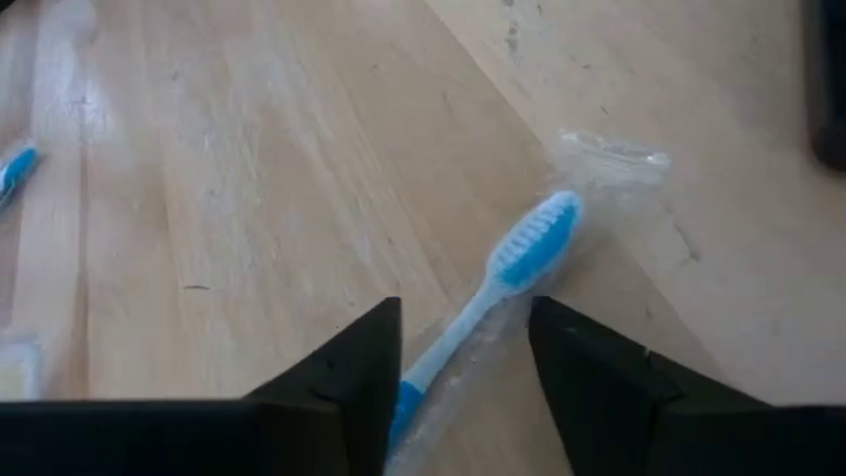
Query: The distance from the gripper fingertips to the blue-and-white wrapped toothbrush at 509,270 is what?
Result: Distance is 1.7 centimetres.
